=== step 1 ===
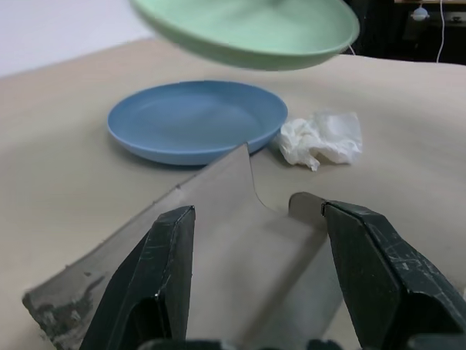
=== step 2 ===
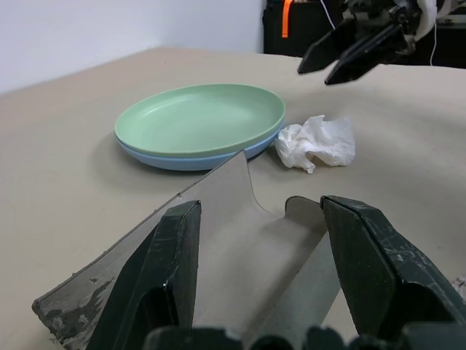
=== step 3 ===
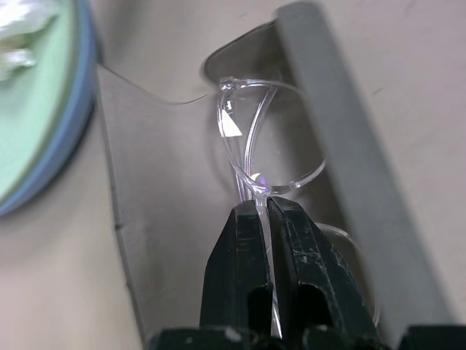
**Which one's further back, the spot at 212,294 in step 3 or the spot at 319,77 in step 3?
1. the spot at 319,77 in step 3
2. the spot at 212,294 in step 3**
1

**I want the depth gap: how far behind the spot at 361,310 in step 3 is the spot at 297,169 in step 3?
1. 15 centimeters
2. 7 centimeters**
2

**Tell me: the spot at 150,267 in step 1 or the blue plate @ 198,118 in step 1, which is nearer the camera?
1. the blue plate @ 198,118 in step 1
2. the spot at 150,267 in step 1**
2

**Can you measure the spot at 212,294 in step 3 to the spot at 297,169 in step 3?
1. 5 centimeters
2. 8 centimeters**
2

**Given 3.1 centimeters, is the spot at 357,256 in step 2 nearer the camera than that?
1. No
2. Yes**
1

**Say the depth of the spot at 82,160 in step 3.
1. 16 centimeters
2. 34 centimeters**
1

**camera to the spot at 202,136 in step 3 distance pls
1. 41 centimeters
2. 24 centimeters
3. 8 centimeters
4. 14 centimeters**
4

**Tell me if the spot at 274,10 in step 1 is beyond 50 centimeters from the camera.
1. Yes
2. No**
2

